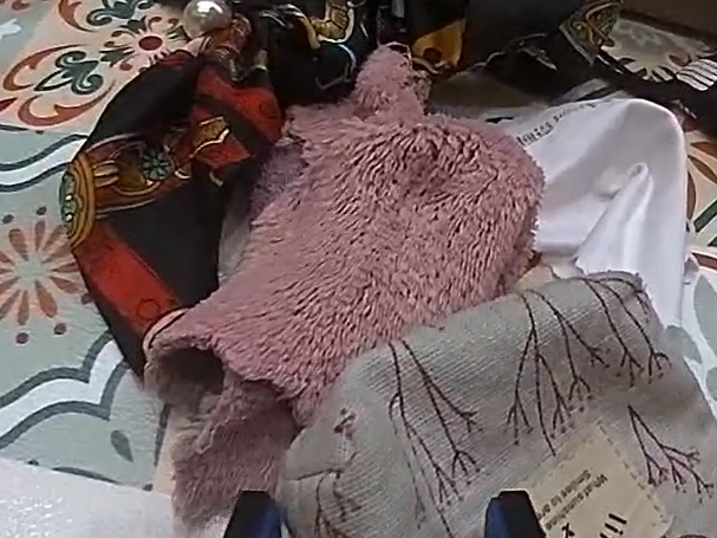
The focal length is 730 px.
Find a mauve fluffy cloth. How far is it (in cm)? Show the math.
Position in the image: (392, 220)
Edge pixels: (163, 399), (490, 125)
Apparent size = √((490 - 163)² + (399 - 125)²) = 427 px
True size ≈ 9.3 cm
Depth = focal length × true size / apparent size = 730 × 9.3 / 427 = 15.9 cm
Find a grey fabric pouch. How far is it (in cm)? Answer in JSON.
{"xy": [556, 390], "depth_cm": 13.7}
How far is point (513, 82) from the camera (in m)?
0.233
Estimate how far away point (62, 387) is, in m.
0.151
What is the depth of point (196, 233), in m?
0.176
